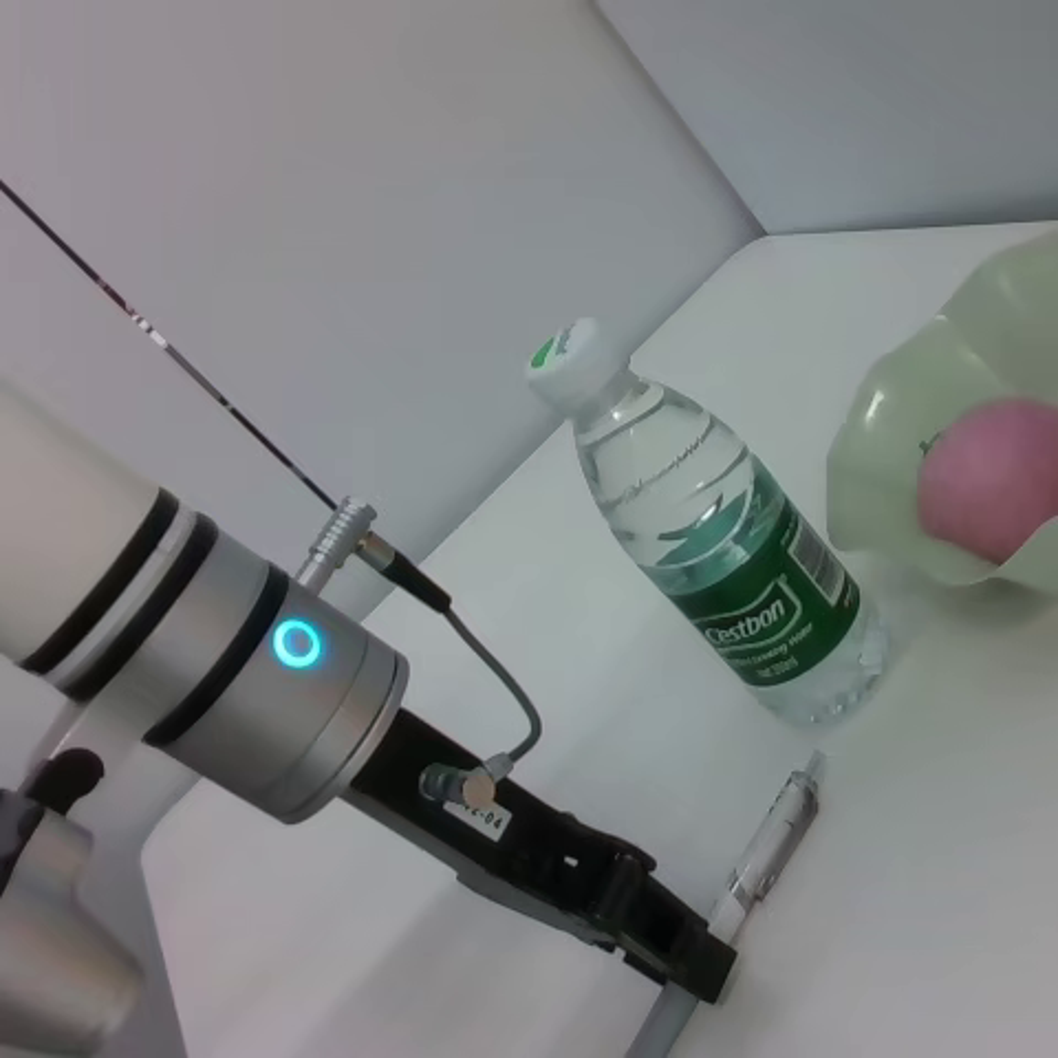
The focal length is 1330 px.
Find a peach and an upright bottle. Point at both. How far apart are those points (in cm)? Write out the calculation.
Peach: pixel (1001, 474), depth ≈ 47.6 cm
Upright bottle: pixel (717, 545), depth ≈ 47.2 cm
Offset in the image plane ≈ 10.4 cm
Depth offset = 47.6 - 47.2 = 0.4 cm
Total distance = sqrt(offset in the image plane^2 + depth offset^2) = sqrt(10.4^2 + 0.4^2) = 10.4 cm
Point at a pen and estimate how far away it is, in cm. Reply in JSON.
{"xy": [772, 849], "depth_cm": 47.1}
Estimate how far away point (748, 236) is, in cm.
100.1
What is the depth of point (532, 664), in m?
0.709
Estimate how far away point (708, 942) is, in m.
0.432
